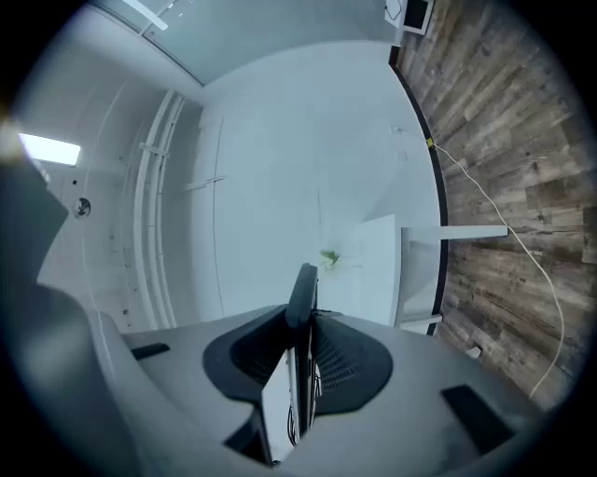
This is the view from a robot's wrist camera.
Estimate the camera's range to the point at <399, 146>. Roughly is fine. about 92cm
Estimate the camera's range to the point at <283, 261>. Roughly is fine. about 120cm
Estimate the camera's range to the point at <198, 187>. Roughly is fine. about 149cm
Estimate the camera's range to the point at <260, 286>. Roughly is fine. about 127cm
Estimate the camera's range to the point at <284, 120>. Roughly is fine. about 117cm
